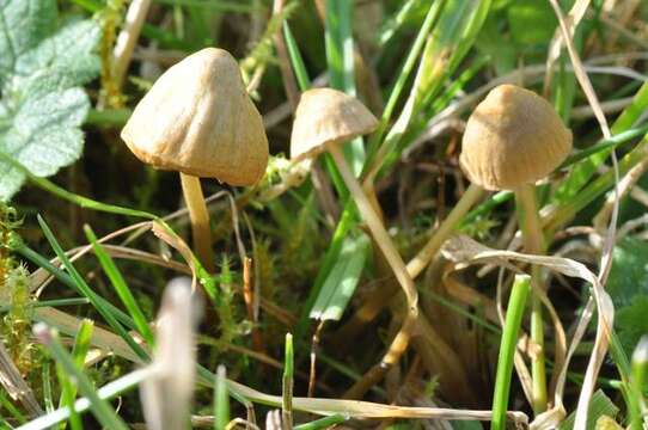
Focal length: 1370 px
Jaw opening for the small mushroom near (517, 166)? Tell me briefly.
Somewhere near 13mm.
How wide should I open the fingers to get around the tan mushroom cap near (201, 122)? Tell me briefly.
The tan mushroom cap near (201, 122): about 17mm.
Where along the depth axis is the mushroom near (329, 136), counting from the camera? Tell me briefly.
Close to 185mm.
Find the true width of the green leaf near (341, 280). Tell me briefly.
About 4mm, judging by the image.
